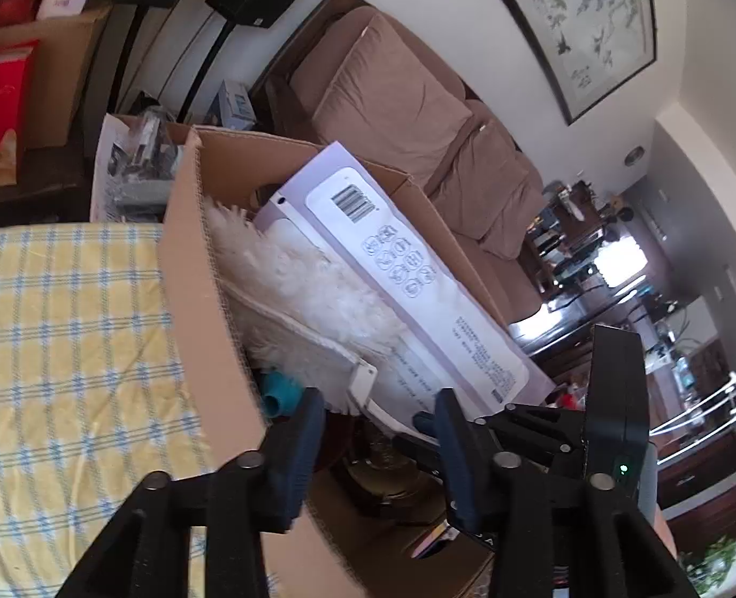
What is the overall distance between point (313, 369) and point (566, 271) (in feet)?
12.195

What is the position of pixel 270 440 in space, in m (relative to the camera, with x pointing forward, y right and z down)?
(0.088, -0.029, 0.041)

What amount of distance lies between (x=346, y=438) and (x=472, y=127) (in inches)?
49.07

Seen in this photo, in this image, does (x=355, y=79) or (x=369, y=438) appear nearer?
(x=369, y=438)

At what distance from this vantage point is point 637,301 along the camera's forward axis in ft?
6.964

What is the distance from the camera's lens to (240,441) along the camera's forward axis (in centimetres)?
15.0

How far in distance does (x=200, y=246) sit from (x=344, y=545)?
0.843 ft

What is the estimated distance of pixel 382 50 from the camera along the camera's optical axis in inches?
26.61

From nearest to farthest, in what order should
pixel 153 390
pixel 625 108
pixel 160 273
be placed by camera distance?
1. pixel 153 390
2. pixel 160 273
3. pixel 625 108

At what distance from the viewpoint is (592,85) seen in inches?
51.06

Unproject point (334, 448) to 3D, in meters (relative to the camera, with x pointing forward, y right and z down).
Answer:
(0.237, -0.027, 0.115)

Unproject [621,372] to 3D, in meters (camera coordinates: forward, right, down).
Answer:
(0.103, 0.103, 0.028)

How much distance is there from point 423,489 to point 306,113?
2.752ft

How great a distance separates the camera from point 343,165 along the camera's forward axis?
26.6 centimetres

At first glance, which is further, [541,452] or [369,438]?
[369,438]

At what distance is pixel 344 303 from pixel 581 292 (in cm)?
435.3

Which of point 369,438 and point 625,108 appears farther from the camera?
point 625,108

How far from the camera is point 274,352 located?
21.5 centimetres

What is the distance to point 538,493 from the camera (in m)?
0.059

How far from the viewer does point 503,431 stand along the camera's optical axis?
0.185 meters

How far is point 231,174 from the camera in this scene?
0.794 ft

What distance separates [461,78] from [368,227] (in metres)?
1.262

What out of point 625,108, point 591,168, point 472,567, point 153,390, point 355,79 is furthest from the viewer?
point 591,168
